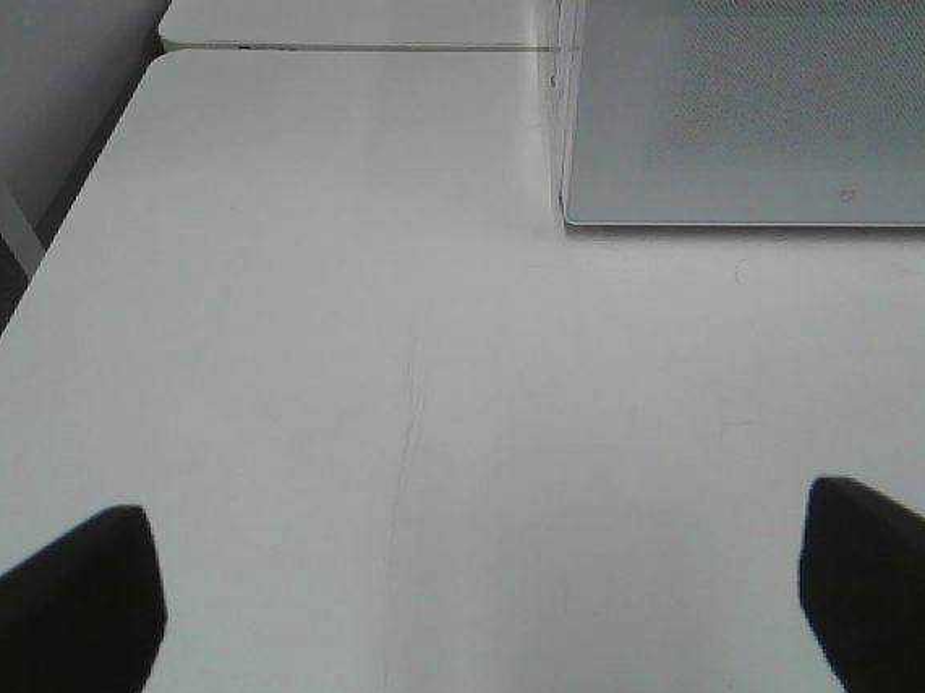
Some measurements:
| sideways alignment to the microwave seen at (707, 112) | right by 5.2 inches |
